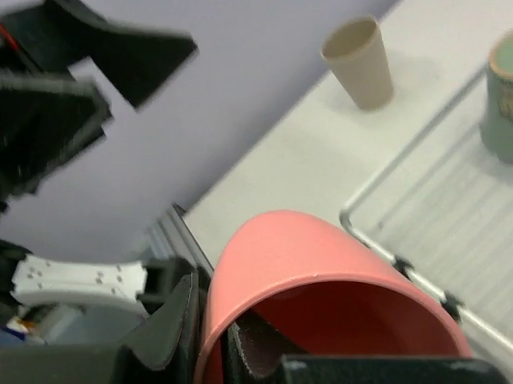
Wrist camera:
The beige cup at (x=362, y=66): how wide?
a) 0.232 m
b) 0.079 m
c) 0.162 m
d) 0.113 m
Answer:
b) 0.079 m
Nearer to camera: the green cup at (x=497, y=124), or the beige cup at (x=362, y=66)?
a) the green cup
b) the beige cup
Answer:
a) the green cup
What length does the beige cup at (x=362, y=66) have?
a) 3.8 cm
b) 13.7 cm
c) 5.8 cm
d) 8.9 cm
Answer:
b) 13.7 cm
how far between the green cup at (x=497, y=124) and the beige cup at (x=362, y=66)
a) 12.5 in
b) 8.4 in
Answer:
b) 8.4 in
